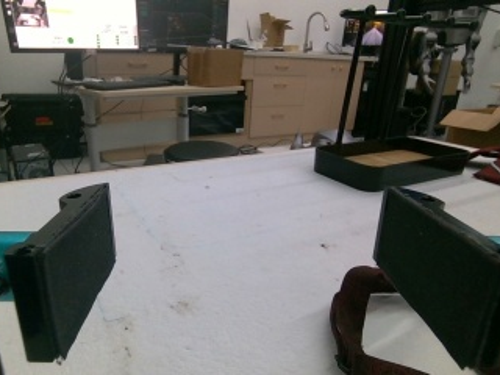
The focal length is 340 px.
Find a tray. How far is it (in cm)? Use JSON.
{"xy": [389, 167], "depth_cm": 37.4}
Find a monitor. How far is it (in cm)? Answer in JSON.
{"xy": [50, 25], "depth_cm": 143.7}
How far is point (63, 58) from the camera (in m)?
2.66
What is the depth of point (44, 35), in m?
1.43
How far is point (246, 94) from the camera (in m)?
2.89
